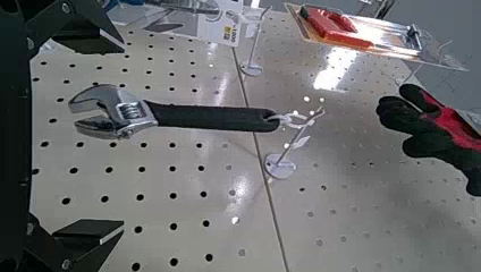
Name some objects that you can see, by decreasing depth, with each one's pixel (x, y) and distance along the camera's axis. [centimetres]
metal pegboard hook: [249, 67], 37.9 cm
red tool in package: [329, 25], 33.4 cm
metal pegboard hook: [277, 166], 28.0 cm
adjustable wrench: [126, 116], 16.2 cm

